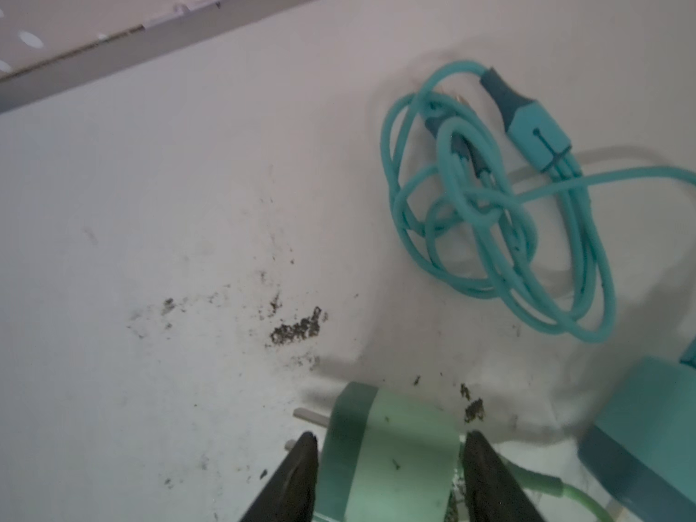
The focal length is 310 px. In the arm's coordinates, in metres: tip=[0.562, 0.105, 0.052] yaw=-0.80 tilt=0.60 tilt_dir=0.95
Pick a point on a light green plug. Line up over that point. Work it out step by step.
Light green plug: at (389, 458)
Going straight down, the gripper lands at: (392, 433)
Error right in the image ≈ -0.001 m
Error up in the image ≈ -0.009 m
Image right, in the arm's axes = (cos(yaw), sin(yaw)) = (cos(-0.80), sin(-0.80)) = (0.697, -0.717)
Image up, in the arm's axes = (-sin(yaw), cos(yaw)) = (0.717, 0.697)
Move = error right × image right + error up × image up = -0.001 × (0.697, -0.717) + (-0.009) × (0.717, 0.697) = (-0.007, -0.006) m
New position = tip + move = (0.562, 0.105) + (-0.007, -0.006) = (0.555, 0.099) m
Distance to move = √((-0.007)² + (-0.006)²) = 0.009 m
Lined up before the move (within 0.02 m)? 0.009 < 0.02, so yes
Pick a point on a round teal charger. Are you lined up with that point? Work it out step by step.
Round teal charger: at (689, 458)
Going straight down, the gripper lands at: (392, 433)
Error right in the image ≈ 0.090 m
Error up in the image ≈ -0.004 m
Image right, in the arm's axes = (cos(yaw), sin(yaw)) = (cos(-0.80), sin(-0.80)) = (0.697, -0.717)
Image up, in the arm's axes = (-sin(yaw), cos(yaw)) = (0.717, 0.697)
Move = error right × image right + error up × image up = 0.090 × (0.697, -0.717) + (-0.004) × (0.717, 0.697) = (0.060, -0.067) m
New position = tip + move = (0.562, 0.105) + (0.060, -0.067) = (0.622, 0.038) m
Distance to move = √(0.060² + (-0.067)²) = 0.090 m
Lined up (within 0.02 m)? 0.090 ≥ 0.02, so no
